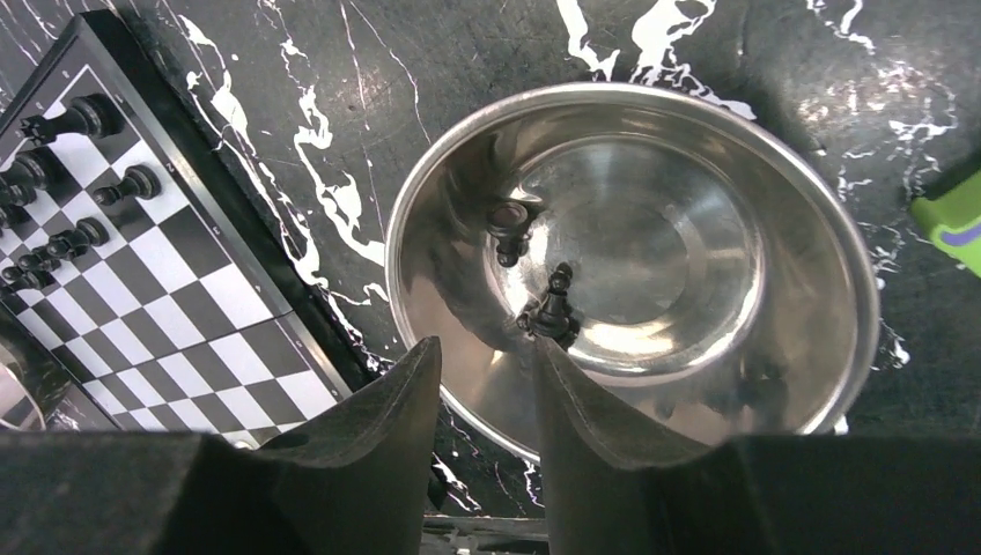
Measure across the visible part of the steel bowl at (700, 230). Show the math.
True span: about 13.1 cm
Edge pixels: (388, 284), (864, 249)
Span in the image = sqrt((864 - 388)^2 + (284 - 249)^2) = 477 px
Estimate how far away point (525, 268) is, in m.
0.192
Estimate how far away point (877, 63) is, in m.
0.123
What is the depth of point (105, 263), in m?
0.272
